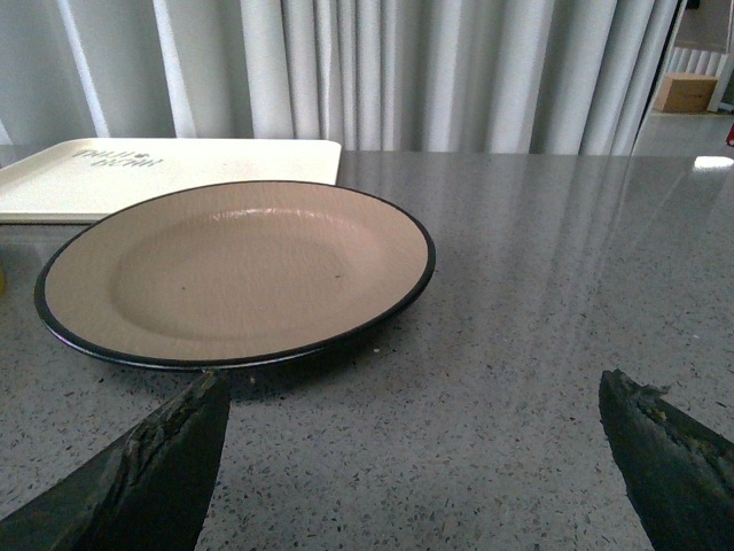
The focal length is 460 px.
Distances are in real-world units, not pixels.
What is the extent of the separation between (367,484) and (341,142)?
55.6 cm

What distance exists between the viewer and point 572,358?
0.268m

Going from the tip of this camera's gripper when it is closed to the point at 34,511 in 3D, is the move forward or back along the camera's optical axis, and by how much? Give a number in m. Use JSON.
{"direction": "back", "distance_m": 0.038}

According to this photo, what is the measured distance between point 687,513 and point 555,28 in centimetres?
66.9

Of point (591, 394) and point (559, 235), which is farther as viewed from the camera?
point (559, 235)

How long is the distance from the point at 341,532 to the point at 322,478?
0.025 metres

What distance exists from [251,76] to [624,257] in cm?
51.9

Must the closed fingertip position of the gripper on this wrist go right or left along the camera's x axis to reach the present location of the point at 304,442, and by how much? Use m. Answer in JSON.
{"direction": "left", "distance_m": 0.037}

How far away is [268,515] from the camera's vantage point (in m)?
0.181

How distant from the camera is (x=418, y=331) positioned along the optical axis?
0.289 meters

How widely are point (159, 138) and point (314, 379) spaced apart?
607 mm

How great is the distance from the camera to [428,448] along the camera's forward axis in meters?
0.210

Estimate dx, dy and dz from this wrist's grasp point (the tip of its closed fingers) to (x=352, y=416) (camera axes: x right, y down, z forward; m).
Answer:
(-0.015, 0.044, 0.126)

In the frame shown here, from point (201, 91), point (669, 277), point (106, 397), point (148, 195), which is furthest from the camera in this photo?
point (201, 91)

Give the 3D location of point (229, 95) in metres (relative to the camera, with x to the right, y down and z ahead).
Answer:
(-0.201, -0.271, 0.665)

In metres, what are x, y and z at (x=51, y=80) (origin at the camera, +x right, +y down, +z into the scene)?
(-0.468, -0.296, 0.669)

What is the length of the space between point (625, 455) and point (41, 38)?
2.762 feet

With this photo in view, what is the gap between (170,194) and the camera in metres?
0.341

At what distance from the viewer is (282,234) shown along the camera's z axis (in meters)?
0.345

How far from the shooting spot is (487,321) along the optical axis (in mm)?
300

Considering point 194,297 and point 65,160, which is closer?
point 194,297

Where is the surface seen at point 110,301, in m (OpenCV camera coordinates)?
(-0.139, 0.011, 0.245)

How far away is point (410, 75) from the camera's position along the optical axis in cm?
62.5

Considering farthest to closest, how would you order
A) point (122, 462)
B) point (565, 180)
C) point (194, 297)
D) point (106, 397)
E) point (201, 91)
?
point (201, 91) > point (565, 180) > point (194, 297) > point (106, 397) > point (122, 462)

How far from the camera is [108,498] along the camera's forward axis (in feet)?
0.211

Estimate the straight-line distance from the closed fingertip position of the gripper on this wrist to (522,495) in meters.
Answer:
0.125
